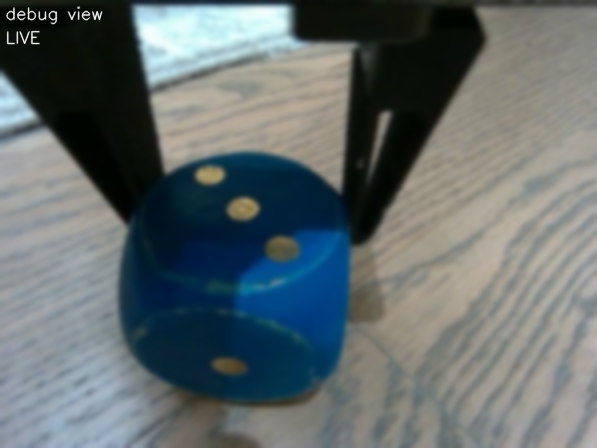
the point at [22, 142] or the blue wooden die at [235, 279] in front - the blue wooden die at [235, 279]
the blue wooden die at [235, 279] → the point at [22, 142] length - 0.165 m
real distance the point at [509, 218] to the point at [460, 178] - 0.028 m
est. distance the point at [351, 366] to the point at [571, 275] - 0.088 m
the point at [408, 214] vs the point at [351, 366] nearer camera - the point at [351, 366]
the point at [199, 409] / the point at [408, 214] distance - 0.105 m
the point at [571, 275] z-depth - 0.144 m
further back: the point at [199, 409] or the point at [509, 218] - the point at [509, 218]
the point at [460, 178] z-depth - 0.182 m
